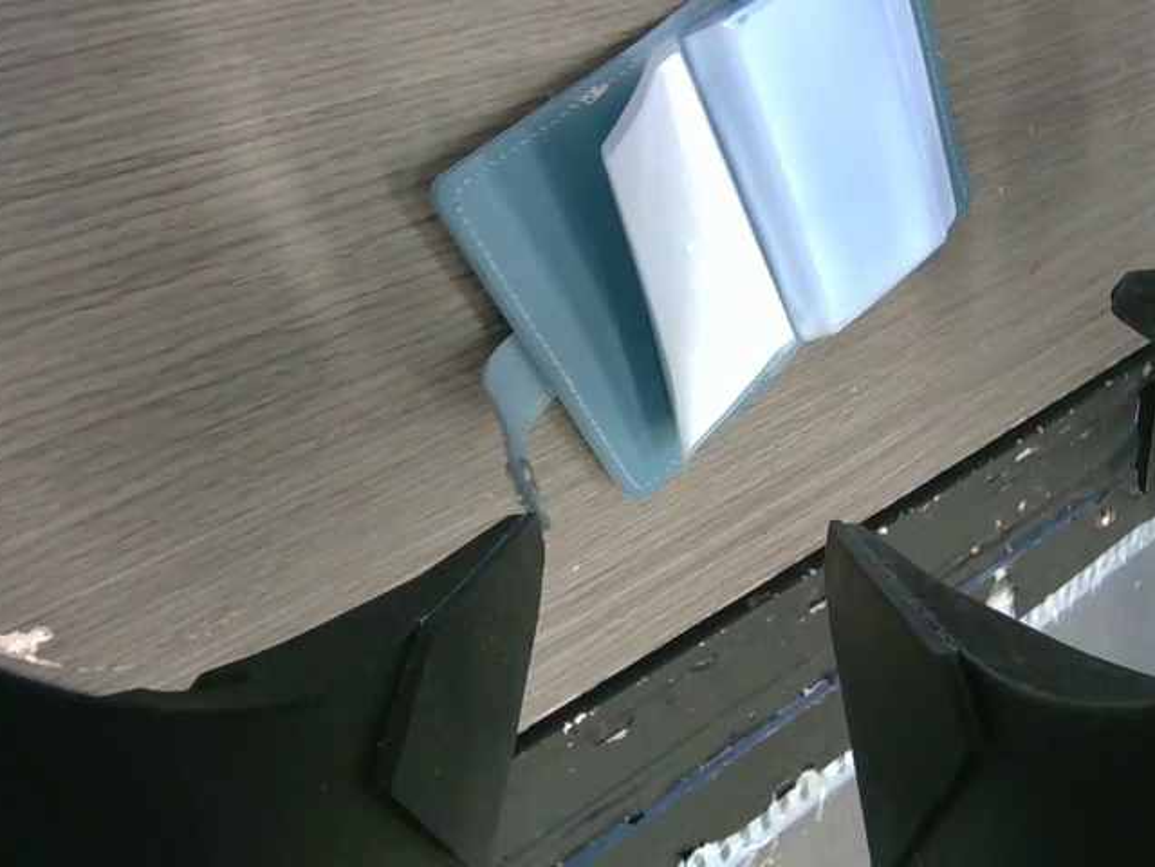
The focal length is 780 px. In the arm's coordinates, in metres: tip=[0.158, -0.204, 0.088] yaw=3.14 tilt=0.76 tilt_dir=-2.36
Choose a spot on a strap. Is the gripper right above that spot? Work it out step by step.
Strap: at (517, 389)
Where the gripper would land: (536, 429)
Offset right in the picture ≈ -0.005 m
Offset up in the picture ≈ 0.012 m
Picture right, in the arm's axes = (cos(yaw), sin(yaw)) = (cos(3.14), sin(3.14)) = (-1.000, 0.002)
Picture up, in the arm's axes = (-sin(yaw), cos(yaw)) = (-0.002, -1.000)
Move = offset right × picture right + offset up × picture up = -0.005 × (-1.000, 0.002) + 0.012 × (-0.002, -1.000) = (0.005, -0.012) m
Target = tip + move = (0.158, -0.204) + (0.005, -0.012) = (0.163, -0.216) m
Distance to move = √(0.005² + (-0.012)²) = 0.013 m
Lined up (within 0.02 m)? 0.013 < 0.02, so yes
